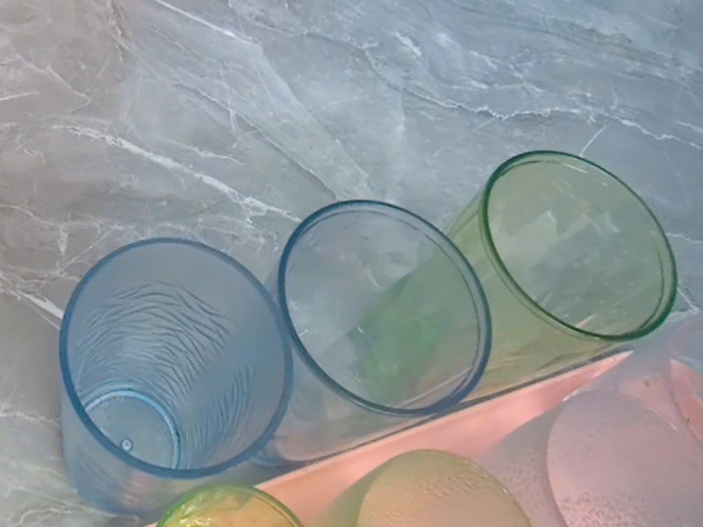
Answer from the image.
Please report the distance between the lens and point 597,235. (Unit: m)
0.362
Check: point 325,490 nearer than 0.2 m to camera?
no
